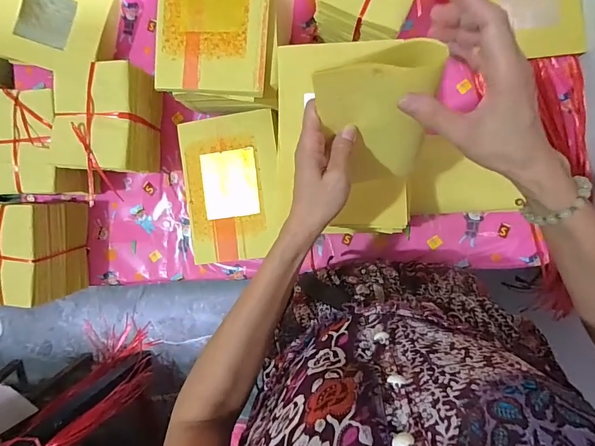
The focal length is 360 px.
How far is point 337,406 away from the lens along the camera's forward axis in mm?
237

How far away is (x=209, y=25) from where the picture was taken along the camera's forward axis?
1.585 ft

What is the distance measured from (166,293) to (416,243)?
1144mm

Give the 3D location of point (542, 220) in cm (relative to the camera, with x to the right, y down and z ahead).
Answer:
(20.2, -0.3, 30.6)

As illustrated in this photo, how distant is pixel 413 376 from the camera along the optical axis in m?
0.265

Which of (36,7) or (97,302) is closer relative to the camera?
(36,7)

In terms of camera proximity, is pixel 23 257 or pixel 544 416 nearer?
pixel 544 416

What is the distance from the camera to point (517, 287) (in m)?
0.777

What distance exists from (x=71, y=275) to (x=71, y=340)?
43.63 inches

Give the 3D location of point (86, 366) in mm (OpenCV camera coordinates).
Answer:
(-838, 566, 1450)

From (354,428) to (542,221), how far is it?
225 millimetres

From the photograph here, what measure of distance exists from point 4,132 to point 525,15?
822 millimetres

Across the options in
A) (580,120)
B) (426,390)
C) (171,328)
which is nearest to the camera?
(426,390)

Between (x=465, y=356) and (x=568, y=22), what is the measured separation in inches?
22.51

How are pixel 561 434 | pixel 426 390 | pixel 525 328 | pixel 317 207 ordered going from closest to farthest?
1. pixel 561 434
2. pixel 426 390
3. pixel 317 207
4. pixel 525 328

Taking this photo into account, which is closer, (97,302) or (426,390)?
(426,390)

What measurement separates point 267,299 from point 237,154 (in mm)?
293

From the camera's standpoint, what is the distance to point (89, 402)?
109.1cm

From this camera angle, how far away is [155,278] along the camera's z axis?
0.684 metres

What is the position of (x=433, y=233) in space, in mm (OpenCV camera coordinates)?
(223, 17, 609)

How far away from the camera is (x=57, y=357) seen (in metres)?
1.580

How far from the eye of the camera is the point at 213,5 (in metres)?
0.480

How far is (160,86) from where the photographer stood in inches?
19.65
